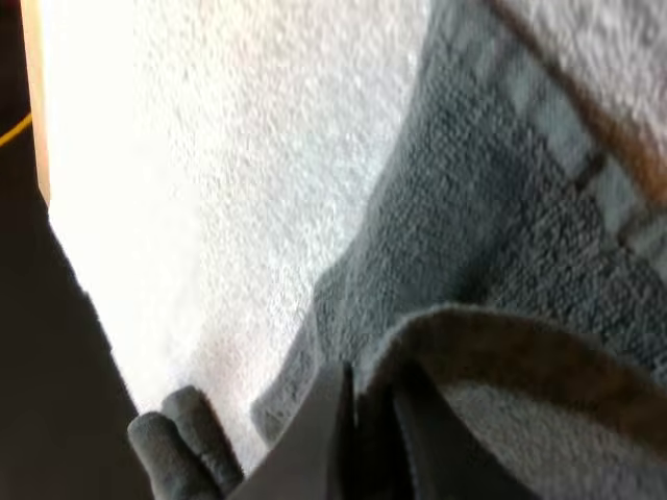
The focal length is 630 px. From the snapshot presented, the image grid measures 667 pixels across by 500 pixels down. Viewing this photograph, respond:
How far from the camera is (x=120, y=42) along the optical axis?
36.2 centimetres

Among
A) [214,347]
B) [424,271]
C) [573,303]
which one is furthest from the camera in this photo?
[214,347]

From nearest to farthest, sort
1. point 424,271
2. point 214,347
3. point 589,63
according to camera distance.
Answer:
point 589,63
point 424,271
point 214,347

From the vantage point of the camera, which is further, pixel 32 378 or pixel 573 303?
pixel 32 378

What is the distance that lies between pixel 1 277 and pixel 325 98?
0.886m

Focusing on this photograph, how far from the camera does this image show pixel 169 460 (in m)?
0.440

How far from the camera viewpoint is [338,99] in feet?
0.704

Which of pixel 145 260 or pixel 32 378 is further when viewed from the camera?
pixel 32 378

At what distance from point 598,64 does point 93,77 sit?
1.221ft

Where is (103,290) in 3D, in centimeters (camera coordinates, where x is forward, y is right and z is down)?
(63.7, -23.7, 3.0)

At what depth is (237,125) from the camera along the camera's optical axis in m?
0.283

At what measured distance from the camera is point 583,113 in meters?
0.139

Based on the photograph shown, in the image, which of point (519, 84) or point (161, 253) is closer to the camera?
point (519, 84)

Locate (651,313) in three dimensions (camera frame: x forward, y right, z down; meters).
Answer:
(0.142, 0.069, 0.012)

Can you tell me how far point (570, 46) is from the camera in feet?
0.448

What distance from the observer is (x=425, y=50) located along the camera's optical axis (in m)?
0.170

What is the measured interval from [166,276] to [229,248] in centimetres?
13.1

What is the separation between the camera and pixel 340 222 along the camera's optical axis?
0.792 feet

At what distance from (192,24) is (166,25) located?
2.9cm

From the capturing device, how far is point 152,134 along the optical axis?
1.230 ft

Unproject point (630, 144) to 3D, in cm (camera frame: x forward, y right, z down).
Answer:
(13.2, 6.0, -2.4)

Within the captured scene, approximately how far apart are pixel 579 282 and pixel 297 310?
168 millimetres

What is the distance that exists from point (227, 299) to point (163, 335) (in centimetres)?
17.3
